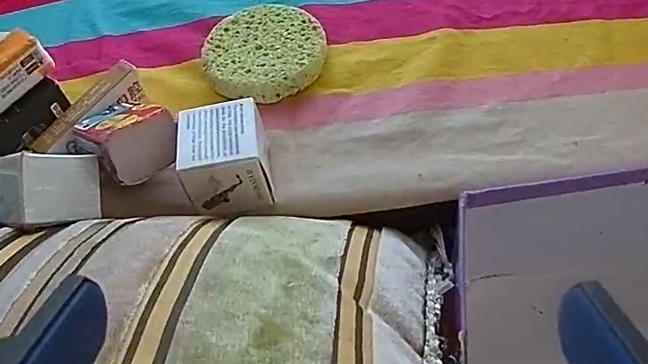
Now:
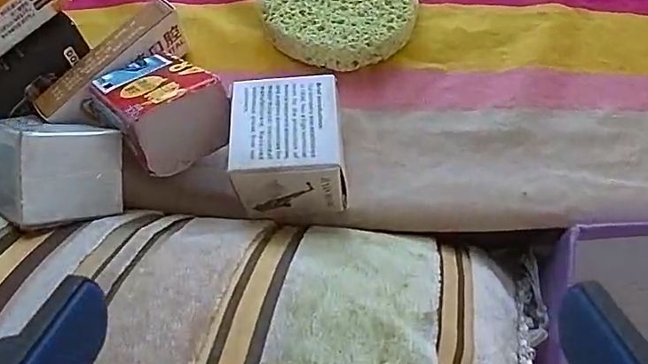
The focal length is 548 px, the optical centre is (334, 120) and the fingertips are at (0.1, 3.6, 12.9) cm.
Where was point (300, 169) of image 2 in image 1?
[229, 164]
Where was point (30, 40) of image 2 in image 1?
[24, 98]
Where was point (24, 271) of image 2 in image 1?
[13, 262]
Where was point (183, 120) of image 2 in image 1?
[142, 141]
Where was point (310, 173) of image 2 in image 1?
[237, 166]
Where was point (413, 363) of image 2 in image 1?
[314, 284]
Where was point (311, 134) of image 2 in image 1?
[235, 138]
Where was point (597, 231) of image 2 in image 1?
[484, 196]
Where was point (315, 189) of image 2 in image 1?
[244, 182]
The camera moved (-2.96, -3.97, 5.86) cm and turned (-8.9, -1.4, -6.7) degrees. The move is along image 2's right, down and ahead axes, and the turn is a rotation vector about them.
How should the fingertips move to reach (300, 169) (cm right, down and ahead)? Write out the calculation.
In image 1: (229, 164)
Lens distortion: small
Without the rotation = (229, 164) rotated by (8.9, 1.4, 6.7) degrees = (243, 67)
Parallax in y = 67 − 169 = -102 px
Pixels from centre = 67 − 120 = -53 px
Depth = (focal length × move down − pixels from centre × move ahead) ÷ parallax = (548 × (-3.97) − (-53) × 5.86) ÷ (-102) = (-2175.56 − (-310.58)) ÷ (-102) = -1864.98 ÷ (-102) = 18.3 cm
Right of the camera = (x − centre x) × depth ÷ focal length = (300 − 334) × 18.3 ÷ 548 = -1.1 cm
Down from the camera = (y − centre y) × depth ÷ focal length = (169 − 120) × 18.3 ÷ 548 = 1.6 cm
Offset = (right, down, depth) − fingertips = (-1.1, 1.6, 18.3) − (0.1, 3.6, 12.9) = (-1.2, -2.0, 5.4) cm
If I closed now, would that point be between the fingertips? no
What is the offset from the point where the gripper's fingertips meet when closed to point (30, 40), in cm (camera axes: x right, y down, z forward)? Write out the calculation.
In image 1: (24, 98)
Lens distortion: large, but it mostly cancels out here
Without the rotation = (24, 98) rotated by (8.9, 1.4, 6.7) degrees = (44, -23)
Parallax in y = -23 − 40 = -63 px
Pixels from centre = -23 − 120 = -143 px
Depth = (focal length × move down − pixels from centre × move ahead) ÷ parallax = (548 × (-3.97) − (-143) × 5.86) ÷ (-63) = (-2175.56 − (-837.98)) ÷ (-63) = -1337.58 ÷ (-63) = 21.2 cm
Right of the camera ≈ -13.3 cm
Down from the camera ≈ -3.5 cm
Offset = (right, down, depth) − fingertips = (-13.3, -3.5, 21.2) − (0.1, 3.6, 12.9) = (-13.4, -7.1, 8.3) cm
If I closed now, would that point be between the fingertips? no
